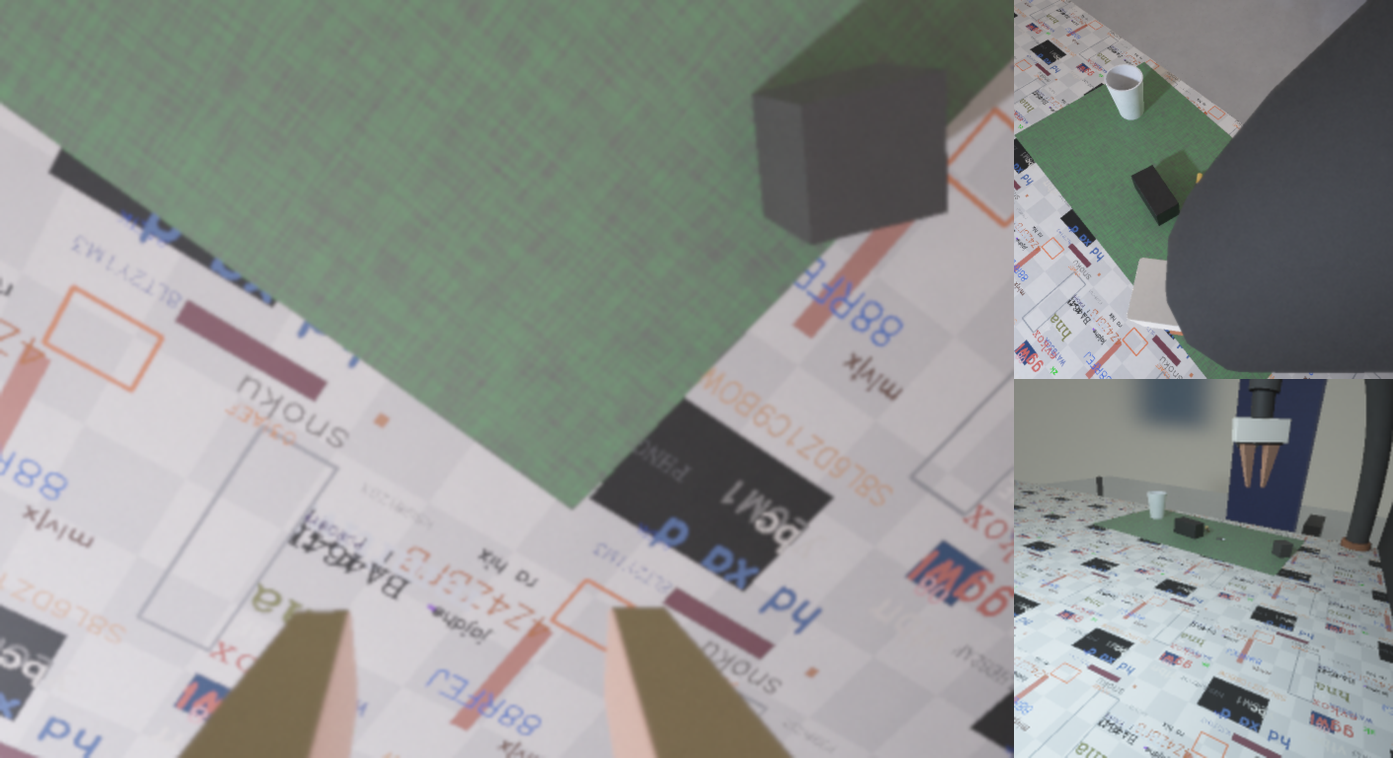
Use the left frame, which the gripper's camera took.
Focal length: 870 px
The cube: how far in front of the fingers, along the direction the hand points, in inches?
About 6.2 inches
Work out how much the end effector should move sideways and vertically to point at the cube. (in inches)
4.0 inches right and 1.5 inches up
